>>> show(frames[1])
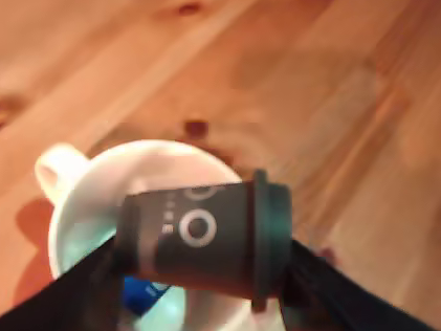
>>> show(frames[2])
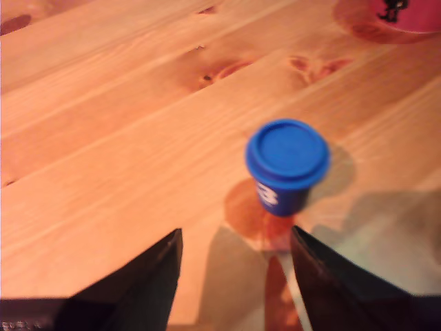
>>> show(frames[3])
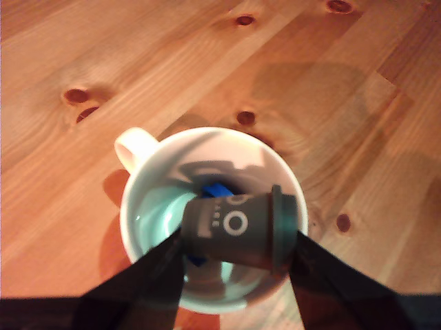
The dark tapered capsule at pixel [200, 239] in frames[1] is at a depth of 0.107 m.
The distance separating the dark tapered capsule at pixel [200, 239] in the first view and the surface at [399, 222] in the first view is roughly 0.228 m.
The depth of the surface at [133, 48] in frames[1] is 0.319 m.
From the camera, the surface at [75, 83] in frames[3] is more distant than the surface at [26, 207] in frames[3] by 0.039 m.
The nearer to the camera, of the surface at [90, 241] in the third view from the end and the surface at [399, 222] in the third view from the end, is the surface at [90, 241] in the third view from the end.
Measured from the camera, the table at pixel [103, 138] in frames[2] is 0.207 m away.
